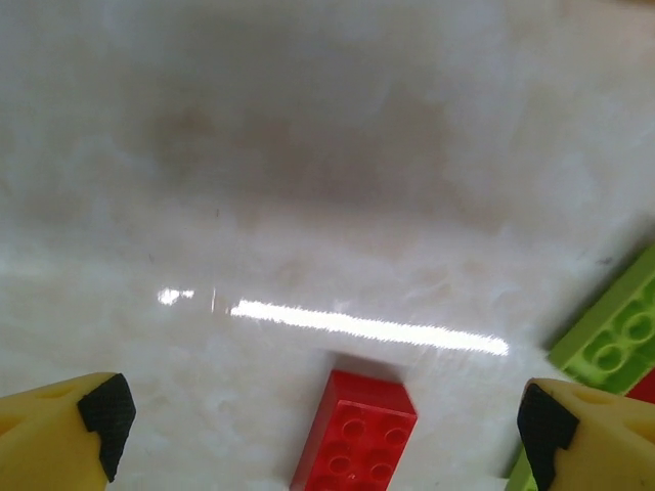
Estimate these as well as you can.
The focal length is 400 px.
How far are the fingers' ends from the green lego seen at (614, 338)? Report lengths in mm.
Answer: around 129 mm
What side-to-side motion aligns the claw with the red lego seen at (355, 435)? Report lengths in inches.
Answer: 0.5 in to the right
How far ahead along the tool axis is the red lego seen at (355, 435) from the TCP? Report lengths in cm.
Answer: around 3.3 cm
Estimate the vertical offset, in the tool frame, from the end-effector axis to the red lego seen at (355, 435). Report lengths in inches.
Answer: 2.1 in down
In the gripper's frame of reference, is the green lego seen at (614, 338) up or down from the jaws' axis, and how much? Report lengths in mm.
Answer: 27 mm down
